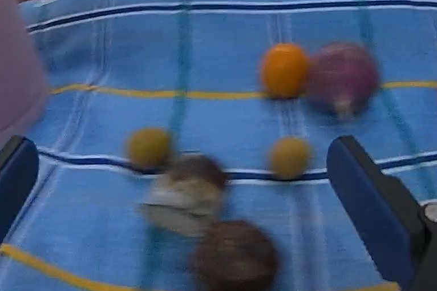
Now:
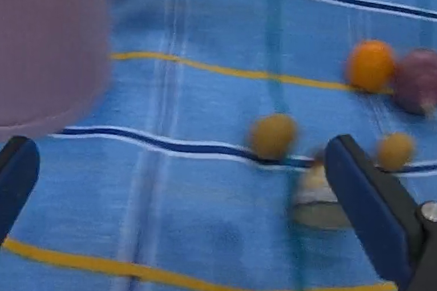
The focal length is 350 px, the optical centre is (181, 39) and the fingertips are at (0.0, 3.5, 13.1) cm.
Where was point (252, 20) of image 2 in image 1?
[165, 43]
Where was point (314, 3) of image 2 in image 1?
[228, 16]
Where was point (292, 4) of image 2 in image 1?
[205, 21]
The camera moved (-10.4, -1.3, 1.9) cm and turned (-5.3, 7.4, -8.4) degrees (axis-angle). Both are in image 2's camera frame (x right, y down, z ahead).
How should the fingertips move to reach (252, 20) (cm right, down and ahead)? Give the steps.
Same point in image 1: (165, 43)
Lens distortion: small
With the camera's turn undone = (165, 43) rotated by (5.3, -7.4, 8.4) degrees = (121, 5)
Parallax in x = 121 - 252 = -131 px
Pixels from centre = 121 - 181 = -60 px
Depth = (focal length * move right - pixels from centre * move ahead) / parallax = (350 * (-10.4) - (-60) * 1.9) / (-131) = (-3640 - (-114)) / (-131) = -3526 / (-131) = 26.9 cm
Right of the camera = (x - centre x) * depth / focal length = (252 - 181) * 26.9 / 350 = 5.5 cm
Down from the camera = (y - centre y) * depth / focal length = (20 - 39) * 26.9 / 350 = -1.5 cm
Offset = (right, down, depth) - fingertips = (5.5, -1.5, 26.9) - (0.0, 3.5, 13.1) = (5.5, -5.0, 13.8) cm
Between the fingers? no
